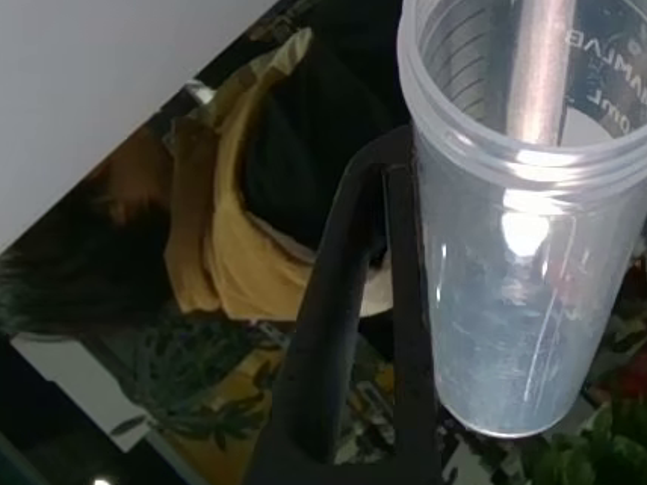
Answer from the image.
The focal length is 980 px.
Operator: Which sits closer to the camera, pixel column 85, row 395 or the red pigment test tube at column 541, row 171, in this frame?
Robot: the red pigment test tube at column 541, row 171
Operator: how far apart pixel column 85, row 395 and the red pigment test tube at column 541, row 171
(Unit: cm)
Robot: 337.6 centimeters
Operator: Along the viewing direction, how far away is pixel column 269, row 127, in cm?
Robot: 98.6 centimeters
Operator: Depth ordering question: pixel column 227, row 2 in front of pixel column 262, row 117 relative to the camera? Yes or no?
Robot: yes
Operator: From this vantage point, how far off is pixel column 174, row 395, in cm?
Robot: 326.8 centimeters
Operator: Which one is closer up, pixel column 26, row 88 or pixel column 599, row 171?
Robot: pixel column 599, row 171
